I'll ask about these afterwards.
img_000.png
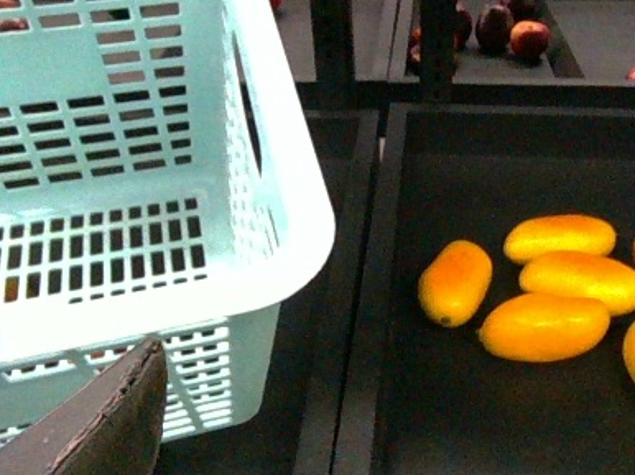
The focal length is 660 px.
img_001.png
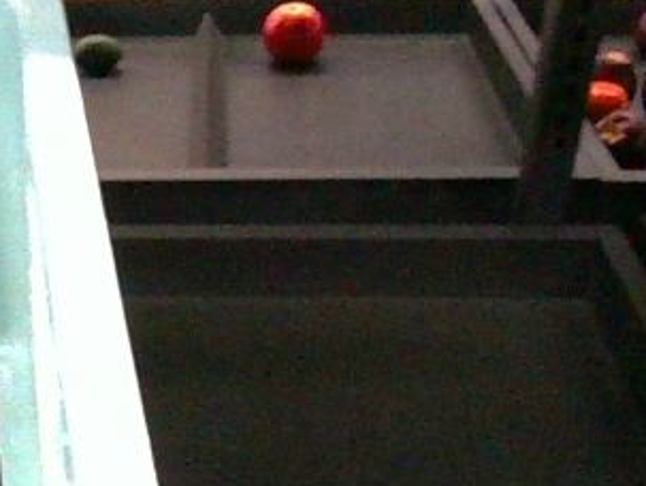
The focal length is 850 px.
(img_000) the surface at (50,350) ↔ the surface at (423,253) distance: 56 centimeters
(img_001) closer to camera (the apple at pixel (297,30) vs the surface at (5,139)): the surface at (5,139)
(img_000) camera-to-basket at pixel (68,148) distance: 47 centimeters
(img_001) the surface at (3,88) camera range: 35 centimeters
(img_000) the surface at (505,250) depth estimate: 70 centimeters
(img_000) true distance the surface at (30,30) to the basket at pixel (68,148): 9 centimeters
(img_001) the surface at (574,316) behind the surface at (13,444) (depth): 43 centimeters
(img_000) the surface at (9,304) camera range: 45 centimeters
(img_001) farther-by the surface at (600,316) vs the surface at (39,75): 50 centimeters
